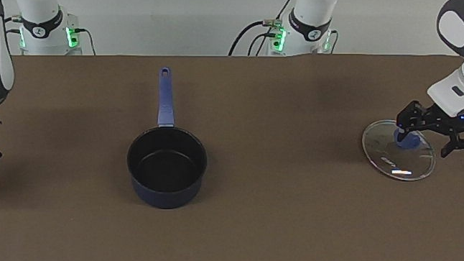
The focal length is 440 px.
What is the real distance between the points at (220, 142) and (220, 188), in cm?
12.8
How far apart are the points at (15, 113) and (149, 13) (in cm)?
98.3
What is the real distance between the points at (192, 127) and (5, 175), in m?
0.455
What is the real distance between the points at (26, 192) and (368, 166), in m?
0.785
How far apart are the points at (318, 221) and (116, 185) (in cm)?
45.0
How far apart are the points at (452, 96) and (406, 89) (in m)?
0.439
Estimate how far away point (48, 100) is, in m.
1.143
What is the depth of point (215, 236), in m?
0.924
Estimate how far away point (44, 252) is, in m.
0.899
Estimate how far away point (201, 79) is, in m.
1.199
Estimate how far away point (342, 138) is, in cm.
107.4
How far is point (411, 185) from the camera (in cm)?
100.2
